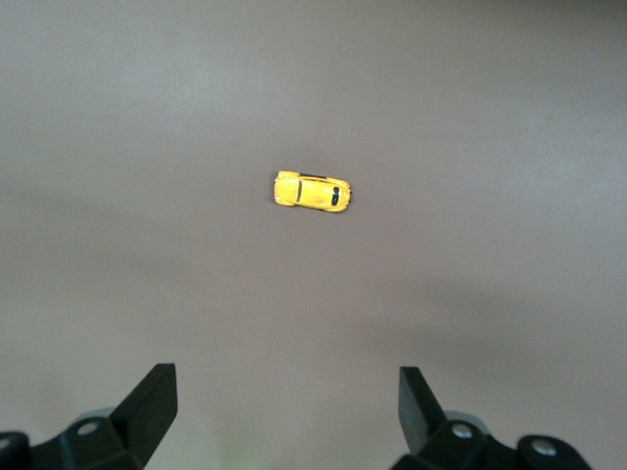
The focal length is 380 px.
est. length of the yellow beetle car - 10.8 cm
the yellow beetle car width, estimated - 4.6 cm
